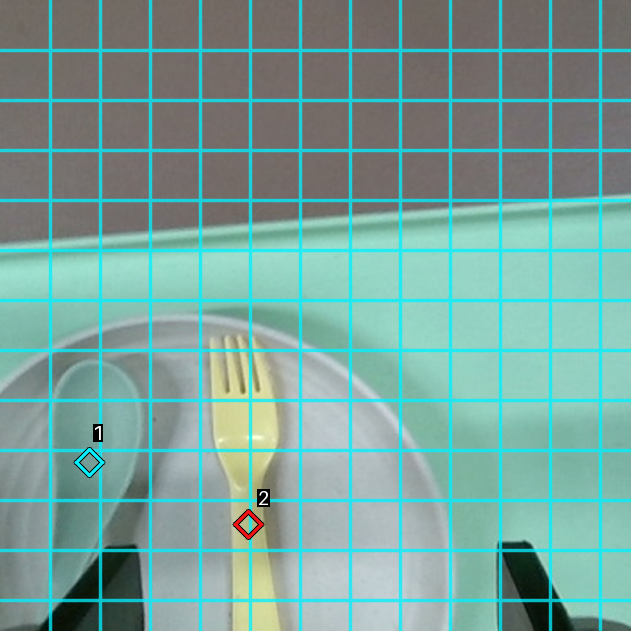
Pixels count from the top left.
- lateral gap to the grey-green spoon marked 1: left: 3.9 inches
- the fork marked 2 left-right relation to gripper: left
